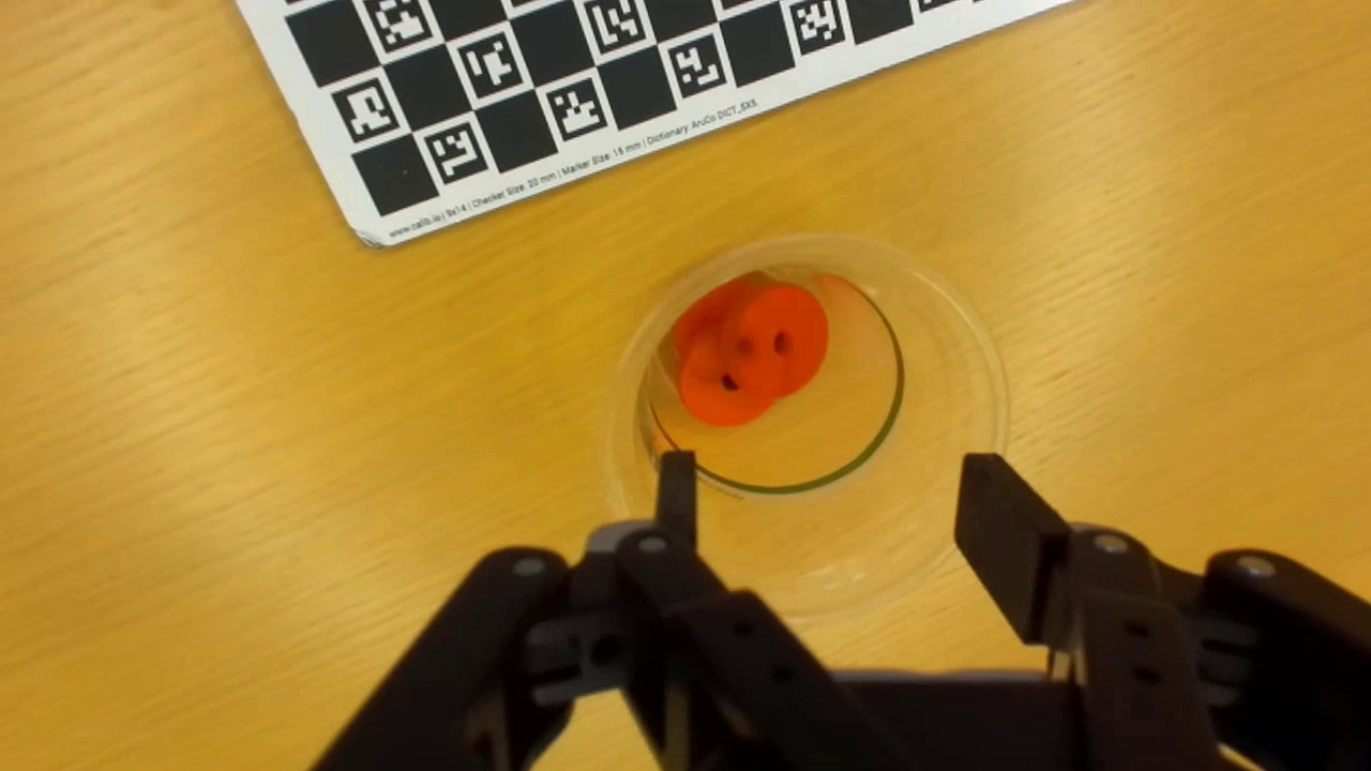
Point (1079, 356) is zero centimetres above the work surface.
